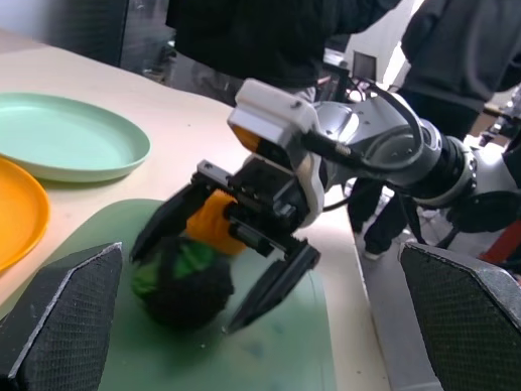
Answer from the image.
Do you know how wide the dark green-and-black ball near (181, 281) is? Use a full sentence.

The breadth of the dark green-and-black ball near (181, 281) is about 58 mm.

